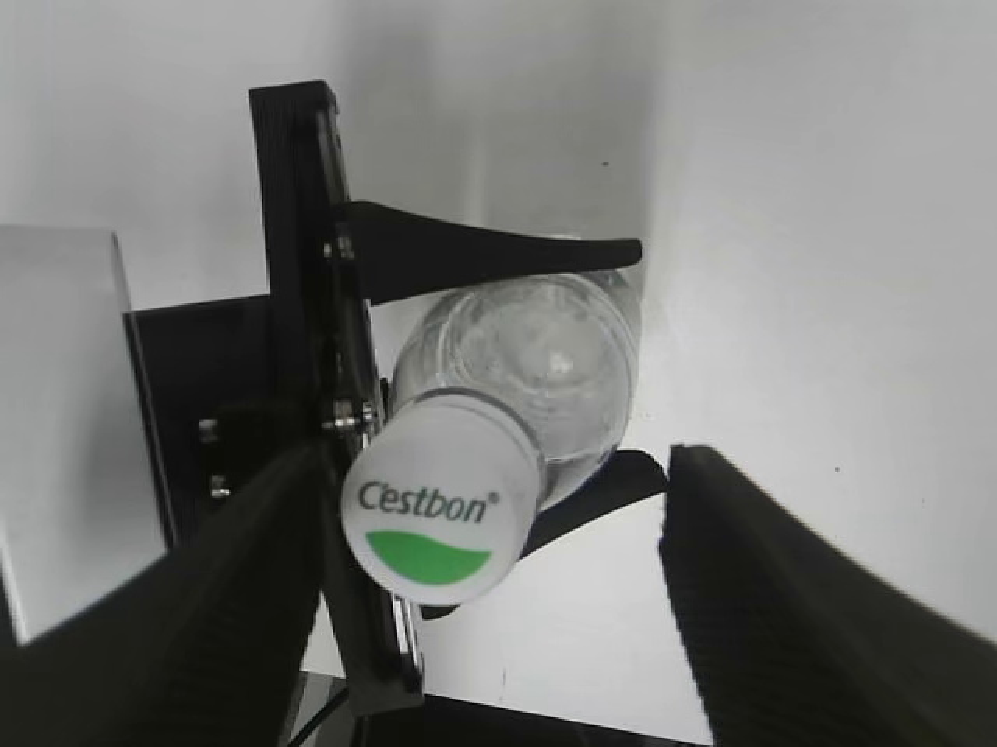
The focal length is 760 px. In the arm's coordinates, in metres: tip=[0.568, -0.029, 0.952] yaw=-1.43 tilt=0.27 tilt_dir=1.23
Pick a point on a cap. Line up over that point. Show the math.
Cap: pixel (440, 519)
Going straight down, the gripper lands at: (494, 505)
Offset right in the picture ~ -0.008 m
Offset up in the picture ~ -0.002 m
Picture right, in the arm's axes = (cos(yaw), sin(yaw)) = (cos(-1.43), sin(-1.43)) = (0.140, -0.990)
Picture up, in the arm's axes = (-sin(yaw), cos(yaw)) = (0.990, 0.140)
Move = offset right * picture right + offset up * picture up = -0.008 * (0.140, -0.990) + (-0.002) * (0.990, 0.140) = (-0.003, 0.008) m
Goal = tip + move = (0.568, -0.029) + (-0.003, 0.008) = (0.565, -0.021) m
Length of the move = sqrt((-0.003)**2 + 0.008**2) = 0.009 m
Lined up to begin with (within 0.02 m)? 0.009 < 0.02, so yes
